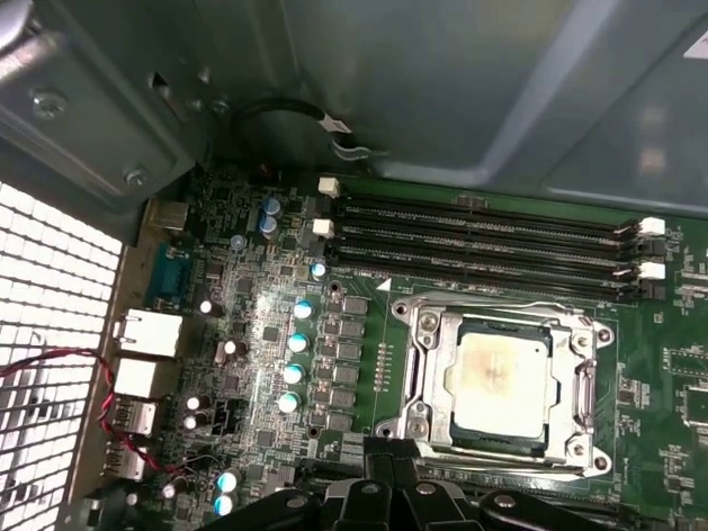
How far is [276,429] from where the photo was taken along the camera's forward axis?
0.198 meters

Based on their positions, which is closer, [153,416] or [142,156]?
[142,156]

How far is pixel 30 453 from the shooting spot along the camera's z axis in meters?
0.142

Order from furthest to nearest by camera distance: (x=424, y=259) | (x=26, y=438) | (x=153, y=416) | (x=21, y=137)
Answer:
1. (x=424, y=259)
2. (x=153, y=416)
3. (x=26, y=438)
4. (x=21, y=137)

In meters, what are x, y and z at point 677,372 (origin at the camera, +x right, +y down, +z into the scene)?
(0.147, 0.049, 0.199)

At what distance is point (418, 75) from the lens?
14.8cm

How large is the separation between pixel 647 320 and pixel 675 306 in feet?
0.051

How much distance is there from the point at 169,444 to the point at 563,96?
8.21 inches

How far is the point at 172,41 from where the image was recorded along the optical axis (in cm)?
13.6

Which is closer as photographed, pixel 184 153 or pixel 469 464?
pixel 184 153

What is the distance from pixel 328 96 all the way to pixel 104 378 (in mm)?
140

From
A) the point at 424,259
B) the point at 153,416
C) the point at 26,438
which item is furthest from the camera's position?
the point at 424,259

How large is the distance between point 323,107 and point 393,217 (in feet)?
0.209

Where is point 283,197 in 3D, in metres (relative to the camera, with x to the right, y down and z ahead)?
(-0.035, -0.034, 0.221)

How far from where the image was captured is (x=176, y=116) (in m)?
0.151

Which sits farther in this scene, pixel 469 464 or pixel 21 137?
pixel 469 464

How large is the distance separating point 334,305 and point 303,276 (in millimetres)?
20

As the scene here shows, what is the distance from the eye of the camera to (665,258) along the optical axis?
21.1 centimetres

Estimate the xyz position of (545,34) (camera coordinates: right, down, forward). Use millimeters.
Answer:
(53, -64, 122)

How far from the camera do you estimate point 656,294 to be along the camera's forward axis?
189mm

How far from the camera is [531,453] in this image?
190 mm

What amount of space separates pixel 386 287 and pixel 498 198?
71mm

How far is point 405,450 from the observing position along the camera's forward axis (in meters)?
0.139
